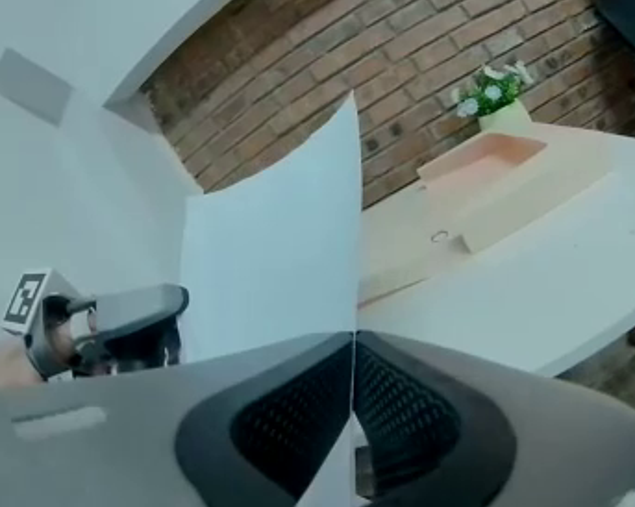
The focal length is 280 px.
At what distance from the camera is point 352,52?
58.0 centimetres

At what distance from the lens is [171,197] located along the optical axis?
29.28 inches

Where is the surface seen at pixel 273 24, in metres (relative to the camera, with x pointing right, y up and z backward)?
(-0.135, 0.580, -0.578)

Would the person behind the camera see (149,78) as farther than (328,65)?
Yes

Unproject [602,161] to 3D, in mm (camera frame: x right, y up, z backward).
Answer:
(373, 103, -244)

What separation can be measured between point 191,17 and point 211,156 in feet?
1.257

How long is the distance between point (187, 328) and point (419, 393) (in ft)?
0.695

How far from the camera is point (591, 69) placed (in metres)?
0.444

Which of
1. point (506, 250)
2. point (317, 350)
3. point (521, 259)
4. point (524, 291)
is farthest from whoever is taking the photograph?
point (506, 250)

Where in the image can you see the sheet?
(278, 252)

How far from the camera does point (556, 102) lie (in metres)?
0.520

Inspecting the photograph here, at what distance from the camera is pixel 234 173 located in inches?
31.20

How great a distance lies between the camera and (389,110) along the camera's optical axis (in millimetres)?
631

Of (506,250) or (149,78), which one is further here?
(149,78)

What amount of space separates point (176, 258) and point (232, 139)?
1.165ft

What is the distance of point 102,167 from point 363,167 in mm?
666

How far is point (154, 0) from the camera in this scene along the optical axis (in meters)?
0.467

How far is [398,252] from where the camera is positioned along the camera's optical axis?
1.545 feet
